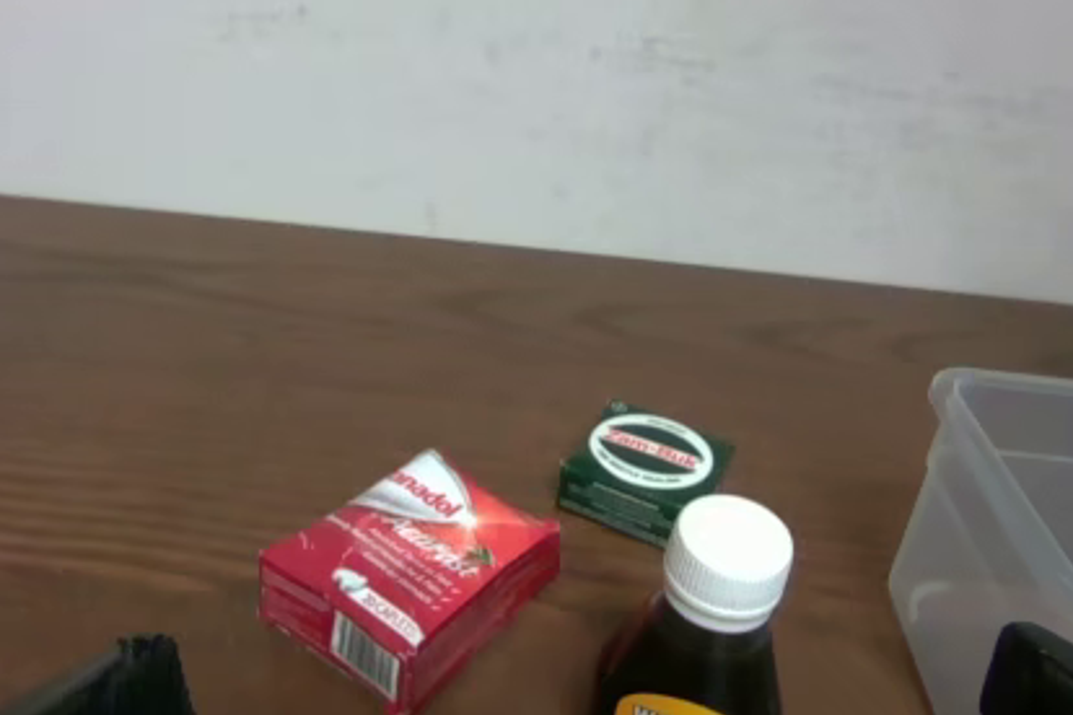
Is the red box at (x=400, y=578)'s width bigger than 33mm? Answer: Yes.
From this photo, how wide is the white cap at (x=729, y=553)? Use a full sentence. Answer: To fit around the white cap at (x=729, y=553), the fingers should spread 30mm.
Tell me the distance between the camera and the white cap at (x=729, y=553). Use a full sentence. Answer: From where the picture was taken, the white cap at (x=729, y=553) is about 203mm away.
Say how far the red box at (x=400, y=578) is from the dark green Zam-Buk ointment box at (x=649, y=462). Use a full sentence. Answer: Between the red box at (x=400, y=578) and the dark green Zam-Buk ointment box at (x=649, y=462), the distance is 132mm.
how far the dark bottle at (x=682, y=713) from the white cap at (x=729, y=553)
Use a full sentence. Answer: From the dark bottle at (x=682, y=713) to the white cap at (x=729, y=553) it is 51mm.
